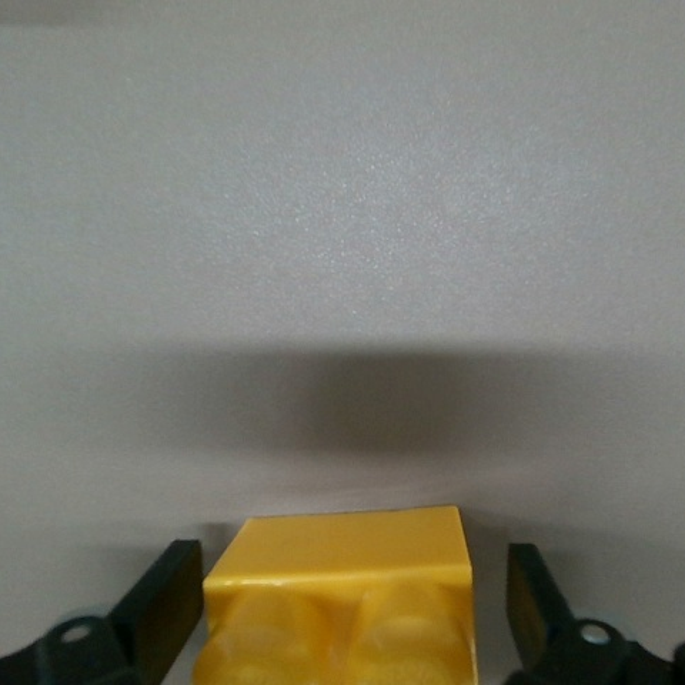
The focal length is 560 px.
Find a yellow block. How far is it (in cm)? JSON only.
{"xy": [324, 598], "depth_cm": 13.1}
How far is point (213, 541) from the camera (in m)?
0.16
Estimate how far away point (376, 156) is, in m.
0.15
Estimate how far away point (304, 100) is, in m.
0.15
